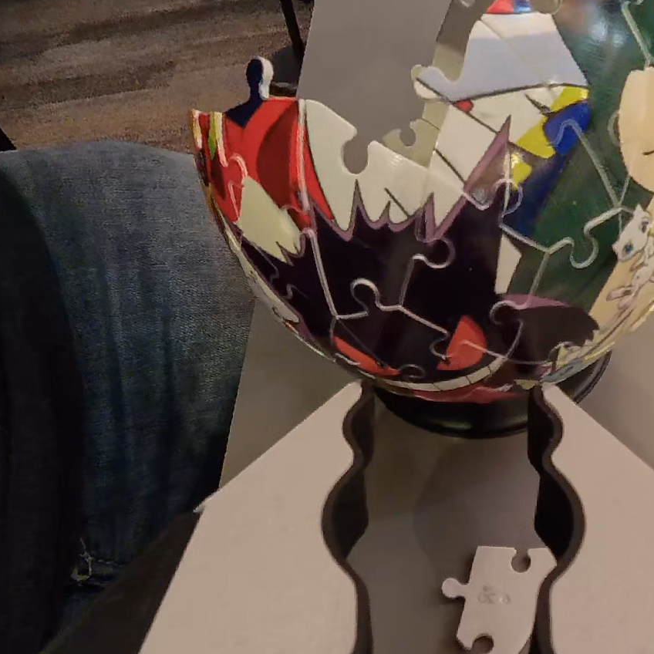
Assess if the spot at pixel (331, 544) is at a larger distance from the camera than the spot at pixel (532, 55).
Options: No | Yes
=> No
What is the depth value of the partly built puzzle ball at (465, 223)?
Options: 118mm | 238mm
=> 118mm
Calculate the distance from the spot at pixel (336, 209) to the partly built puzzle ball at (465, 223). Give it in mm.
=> 24mm.
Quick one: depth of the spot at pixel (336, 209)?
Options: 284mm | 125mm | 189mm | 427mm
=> 125mm
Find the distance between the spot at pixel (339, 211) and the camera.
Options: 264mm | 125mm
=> 125mm
